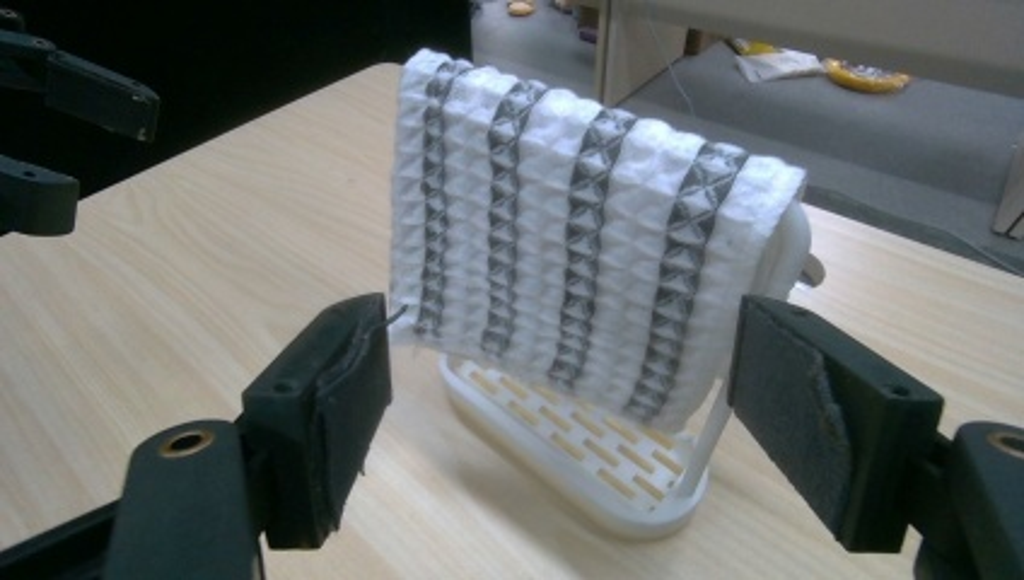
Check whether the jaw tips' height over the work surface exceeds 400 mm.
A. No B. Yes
A
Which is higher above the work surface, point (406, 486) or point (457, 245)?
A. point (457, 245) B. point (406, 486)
A
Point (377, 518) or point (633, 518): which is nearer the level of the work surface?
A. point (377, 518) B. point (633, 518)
A
